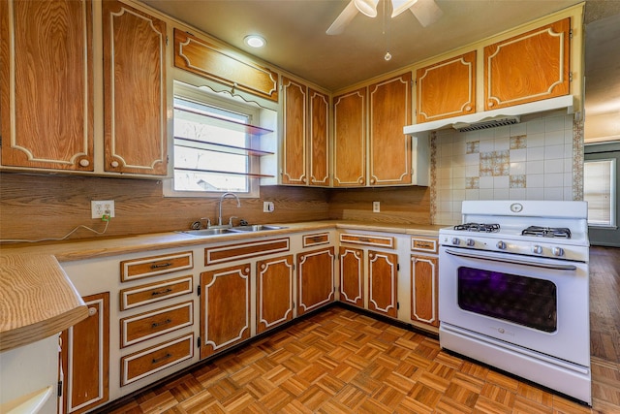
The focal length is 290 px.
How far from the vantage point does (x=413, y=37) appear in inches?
86.0

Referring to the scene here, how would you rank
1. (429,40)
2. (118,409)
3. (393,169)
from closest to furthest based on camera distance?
1. (118,409)
2. (429,40)
3. (393,169)

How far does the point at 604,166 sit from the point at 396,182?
241 inches

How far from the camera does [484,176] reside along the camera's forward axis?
247 cm

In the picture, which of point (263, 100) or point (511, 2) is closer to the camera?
point (511, 2)

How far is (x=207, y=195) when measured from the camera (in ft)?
7.86

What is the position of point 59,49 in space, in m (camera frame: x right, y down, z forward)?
(-1.32, -0.83, 1.52)

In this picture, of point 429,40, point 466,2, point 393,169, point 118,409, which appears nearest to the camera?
point 118,409

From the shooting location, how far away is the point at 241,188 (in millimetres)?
2707

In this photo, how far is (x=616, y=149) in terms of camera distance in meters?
5.71

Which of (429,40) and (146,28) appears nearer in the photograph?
(146,28)

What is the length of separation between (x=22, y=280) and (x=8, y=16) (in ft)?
4.62

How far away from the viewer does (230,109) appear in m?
2.60

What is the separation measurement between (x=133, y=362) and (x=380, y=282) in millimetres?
1839

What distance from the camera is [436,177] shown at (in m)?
2.74

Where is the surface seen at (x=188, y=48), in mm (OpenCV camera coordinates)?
(-855, -1110, 2031)

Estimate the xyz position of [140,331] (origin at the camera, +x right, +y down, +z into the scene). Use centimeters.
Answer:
(-91, 67, 156)

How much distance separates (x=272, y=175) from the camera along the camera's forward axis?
2.69m

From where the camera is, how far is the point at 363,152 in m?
2.96

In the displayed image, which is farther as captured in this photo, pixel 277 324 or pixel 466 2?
pixel 277 324

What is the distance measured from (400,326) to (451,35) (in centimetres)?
233

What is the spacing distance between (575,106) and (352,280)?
2.07m

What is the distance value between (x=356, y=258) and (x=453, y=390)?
4.03 feet
